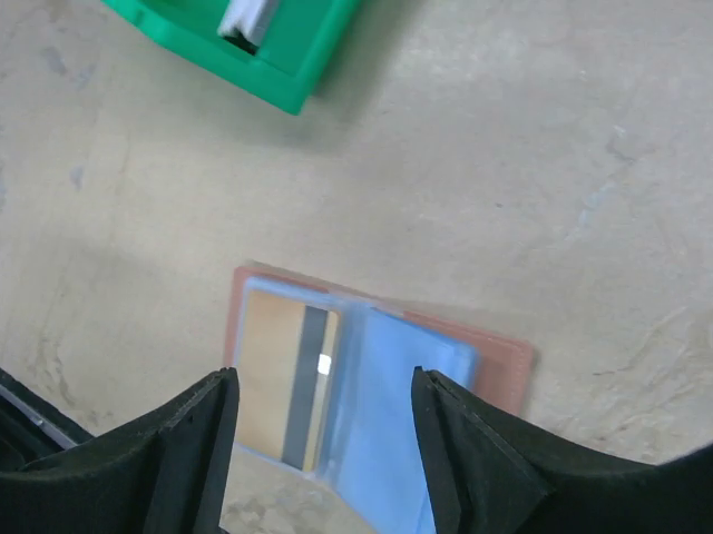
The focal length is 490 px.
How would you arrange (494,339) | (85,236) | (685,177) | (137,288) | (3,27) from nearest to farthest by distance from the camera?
(685,177) → (494,339) → (137,288) → (85,236) → (3,27)

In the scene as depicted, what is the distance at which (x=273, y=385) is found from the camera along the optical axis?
0.246 meters

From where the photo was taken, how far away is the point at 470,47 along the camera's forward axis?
0.218 metres

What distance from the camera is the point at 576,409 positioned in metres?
0.202

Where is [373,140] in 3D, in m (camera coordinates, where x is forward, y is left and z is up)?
(0.239, -0.008, 0.062)

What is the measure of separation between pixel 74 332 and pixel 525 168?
1.074 feet

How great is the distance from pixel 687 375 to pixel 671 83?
0.359 feet

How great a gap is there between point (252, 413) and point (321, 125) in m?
0.156

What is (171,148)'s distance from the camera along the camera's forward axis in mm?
299

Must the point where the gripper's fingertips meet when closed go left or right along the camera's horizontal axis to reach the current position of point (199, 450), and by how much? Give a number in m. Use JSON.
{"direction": "left", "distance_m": 0.023}

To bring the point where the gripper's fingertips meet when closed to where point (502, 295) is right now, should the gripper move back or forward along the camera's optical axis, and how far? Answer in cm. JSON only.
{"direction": "forward", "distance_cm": 6.6}

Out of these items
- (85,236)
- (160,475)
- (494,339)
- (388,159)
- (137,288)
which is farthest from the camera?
(85,236)

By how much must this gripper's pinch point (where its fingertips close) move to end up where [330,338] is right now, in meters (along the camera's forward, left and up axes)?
(0.088, 0.003, -0.007)

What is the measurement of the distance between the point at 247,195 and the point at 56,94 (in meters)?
0.202

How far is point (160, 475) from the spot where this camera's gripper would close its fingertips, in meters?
0.075

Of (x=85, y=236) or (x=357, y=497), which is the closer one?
(x=357, y=497)

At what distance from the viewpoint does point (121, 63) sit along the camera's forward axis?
31.9cm

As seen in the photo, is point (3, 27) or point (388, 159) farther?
point (3, 27)

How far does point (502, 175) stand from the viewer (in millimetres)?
213

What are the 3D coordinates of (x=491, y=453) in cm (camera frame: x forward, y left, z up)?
(7.8, -2.2, -3.0)

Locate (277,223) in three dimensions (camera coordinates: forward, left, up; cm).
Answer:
(26.5, 4.4, 2.4)

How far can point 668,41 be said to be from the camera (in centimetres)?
18.6

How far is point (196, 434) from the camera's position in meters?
0.096

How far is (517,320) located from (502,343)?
0.038 feet

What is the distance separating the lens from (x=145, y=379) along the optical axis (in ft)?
1.032

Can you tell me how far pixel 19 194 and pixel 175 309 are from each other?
194mm
